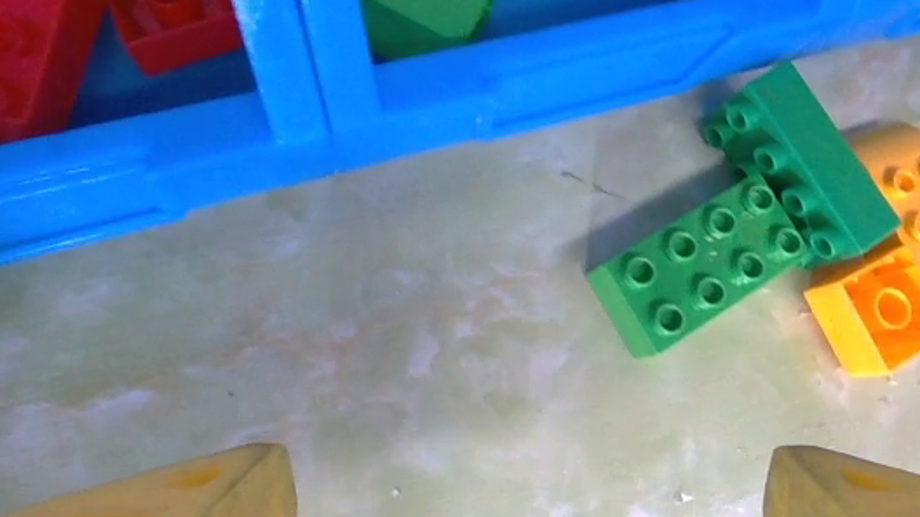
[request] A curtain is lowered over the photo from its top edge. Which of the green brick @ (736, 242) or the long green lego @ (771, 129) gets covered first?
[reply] the long green lego
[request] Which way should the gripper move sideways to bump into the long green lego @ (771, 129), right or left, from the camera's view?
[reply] right
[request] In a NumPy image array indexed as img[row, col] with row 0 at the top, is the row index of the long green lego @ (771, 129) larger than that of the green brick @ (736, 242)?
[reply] no
